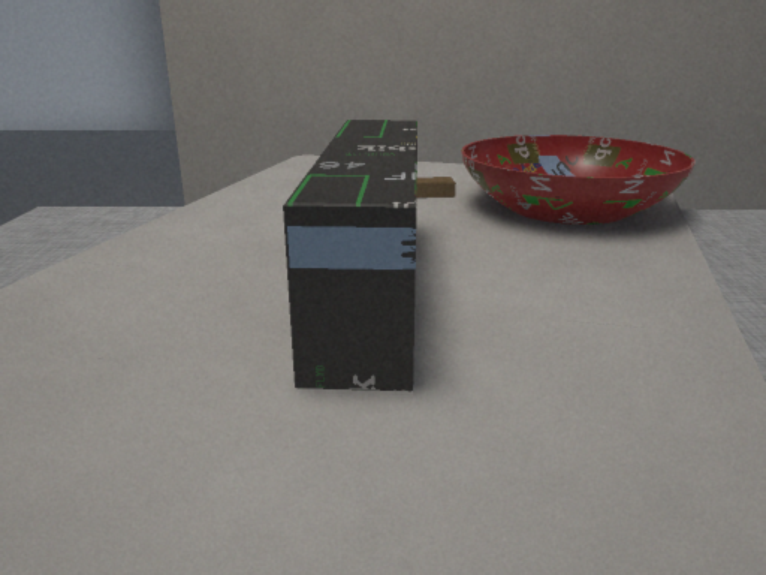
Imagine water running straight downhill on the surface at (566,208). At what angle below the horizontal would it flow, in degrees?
42 degrees
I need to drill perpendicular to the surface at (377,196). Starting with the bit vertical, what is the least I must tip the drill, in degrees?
1 degree
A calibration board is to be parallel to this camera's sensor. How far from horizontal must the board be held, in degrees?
67 degrees
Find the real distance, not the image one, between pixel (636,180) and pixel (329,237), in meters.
0.244 m
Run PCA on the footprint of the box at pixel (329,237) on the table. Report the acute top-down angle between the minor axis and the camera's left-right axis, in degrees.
3 degrees
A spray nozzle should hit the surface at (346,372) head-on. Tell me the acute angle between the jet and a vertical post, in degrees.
90 degrees
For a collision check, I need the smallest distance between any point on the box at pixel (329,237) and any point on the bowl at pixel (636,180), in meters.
0.048 m
